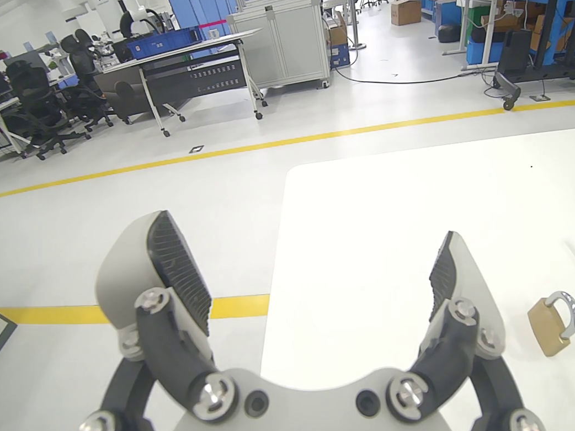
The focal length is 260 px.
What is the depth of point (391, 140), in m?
1.918
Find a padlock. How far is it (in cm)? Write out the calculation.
Pixel: (552, 329)
Opposite edges: (544, 297), (568, 344)
Apparent size = sqrt((568 - 544)**2 + (344 - 297)**2) = 53 px
Actual size ~ 4.4 cm
Depth = focal length * actual size / apparent size = 260 * 4.4 / 53 = 21.6 cm
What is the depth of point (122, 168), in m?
2.371
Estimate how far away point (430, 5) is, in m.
4.190
